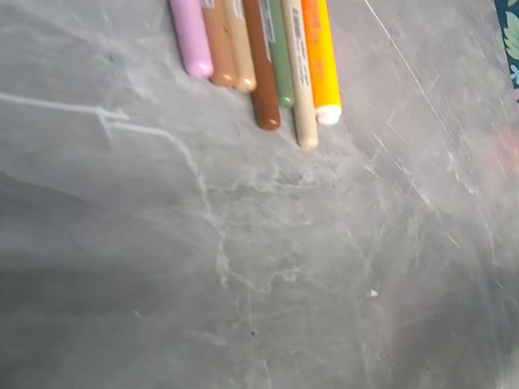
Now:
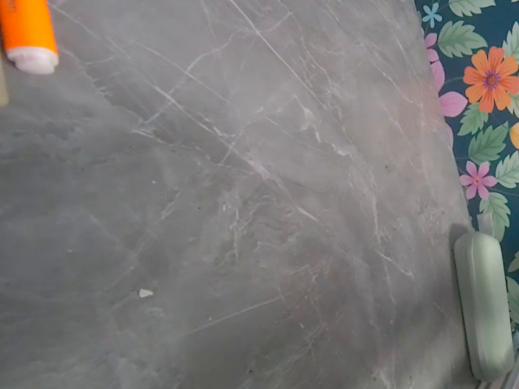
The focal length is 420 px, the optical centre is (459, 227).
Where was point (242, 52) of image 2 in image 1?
[415, 107]
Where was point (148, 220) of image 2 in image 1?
[374, 236]
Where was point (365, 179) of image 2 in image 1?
[485, 215]
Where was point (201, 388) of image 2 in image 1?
[403, 375]
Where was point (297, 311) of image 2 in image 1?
[451, 323]
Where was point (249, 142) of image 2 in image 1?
[421, 179]
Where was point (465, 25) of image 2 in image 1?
out of view
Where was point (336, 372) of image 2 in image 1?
[475, 380]
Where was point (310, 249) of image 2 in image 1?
[457, 271]
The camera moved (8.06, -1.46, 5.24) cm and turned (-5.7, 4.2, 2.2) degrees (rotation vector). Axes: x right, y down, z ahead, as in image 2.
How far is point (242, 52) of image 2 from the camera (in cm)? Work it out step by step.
Same point in image 1: (415, 107)
Lens distortion: small, but non-square pixels can throw off triangulation
Depth: about 28.5 cm
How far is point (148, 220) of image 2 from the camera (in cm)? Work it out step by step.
Same point in image 1: (374, 236)
Lens distortion: small
Without the rotation = (374, 236) rotated by (5.7, -4.2, -2.2) degrees = (341, 198)
Shift in x = 341 - 148 = 193 px
Pixels from centre = 341 - 459 = -118 px
Depth = (focal length * move right - pixels from centre * move ahead) / shift = (420 * 8.06 - (-118) * 5.24) / 193 = (3385.2 - (-618.32)) / 193 = 4003.52 / 193 = 20.7 cm
